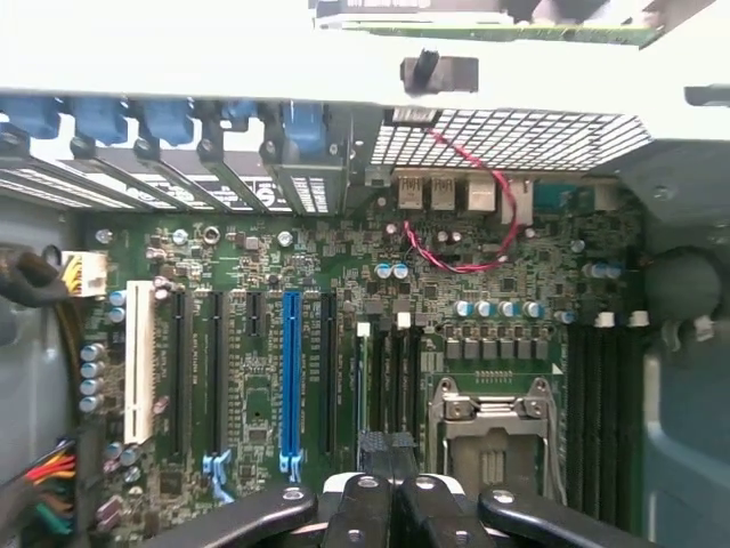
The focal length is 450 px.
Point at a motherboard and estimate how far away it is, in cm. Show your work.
Pixel: (259, 341)
Edges: (86, 379), (601, 325)
Apparent size = √((601 − 86)² + (379 − 325)²) = 518 px
Physical size ≈ 28.9 cm
Distance = focal length × physical size ÷ apparent size = 450 × 28.9 ÷ 518 = 25.1 cm
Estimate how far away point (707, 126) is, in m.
0.130
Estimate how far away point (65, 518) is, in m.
0.223
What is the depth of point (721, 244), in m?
0.215
